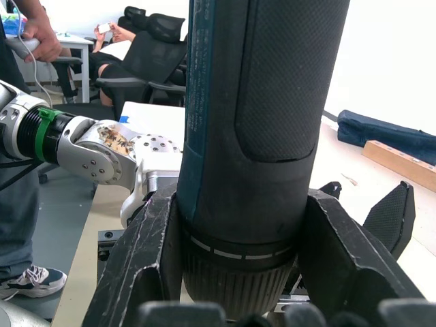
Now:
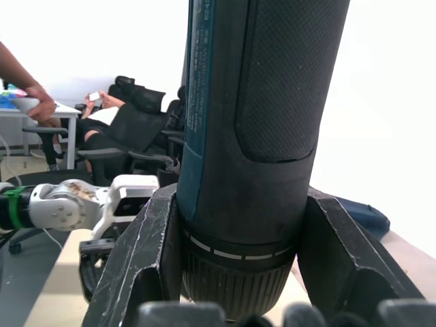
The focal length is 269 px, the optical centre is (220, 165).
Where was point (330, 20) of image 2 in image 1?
on the gripper
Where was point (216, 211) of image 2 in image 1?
on the gripper
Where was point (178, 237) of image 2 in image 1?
on the gripper
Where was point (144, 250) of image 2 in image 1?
on the gripper
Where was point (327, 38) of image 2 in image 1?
on the gripper
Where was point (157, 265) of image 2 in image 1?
on the gripper
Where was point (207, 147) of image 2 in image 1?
on the gripper
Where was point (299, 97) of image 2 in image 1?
on the gripper
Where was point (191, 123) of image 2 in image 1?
on the gripper
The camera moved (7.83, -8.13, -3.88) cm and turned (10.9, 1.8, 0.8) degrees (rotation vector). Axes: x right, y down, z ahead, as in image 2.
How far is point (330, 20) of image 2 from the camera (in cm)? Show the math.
Same point in image 1: it moves with the camera, so can't triangulate
Estimated depth ≈ 5.7 cm
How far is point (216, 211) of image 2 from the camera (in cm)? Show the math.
Same point in image 1: it moves with the camera, so can't triangulate
Estimated depth ≈ 6.8 cm
